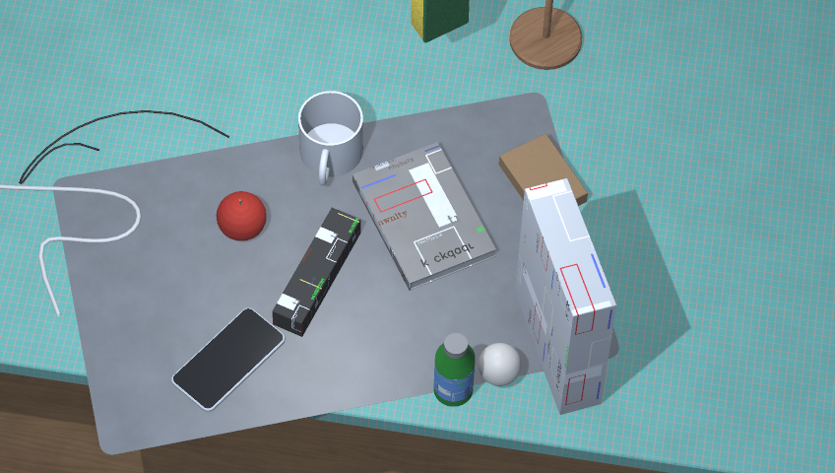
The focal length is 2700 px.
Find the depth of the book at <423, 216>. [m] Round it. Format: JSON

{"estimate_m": 3.7}

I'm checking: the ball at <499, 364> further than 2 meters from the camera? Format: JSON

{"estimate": true}

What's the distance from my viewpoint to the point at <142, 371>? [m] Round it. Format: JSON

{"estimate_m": 3.5}

